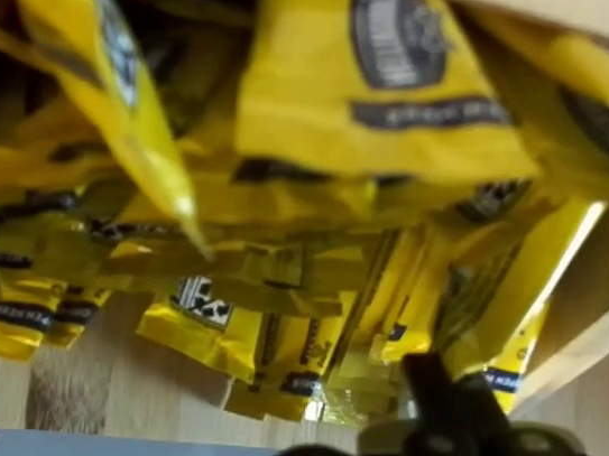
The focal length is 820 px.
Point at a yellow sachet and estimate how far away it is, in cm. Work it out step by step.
Position in the image: (367, 94)
Edges: (251, 56), (501, 105)
Size in pixels = sqrt((501 - 251)^2 + (105 - 56)^2) = 255 px
Physical size ≈ 2.8 cm
Distance from the camera = focal length * physical size / size in pixels = 820 * 2.8 / 255 = 9.0 cm
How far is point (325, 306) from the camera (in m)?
0.179
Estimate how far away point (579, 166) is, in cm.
11.4
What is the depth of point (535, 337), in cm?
20.2
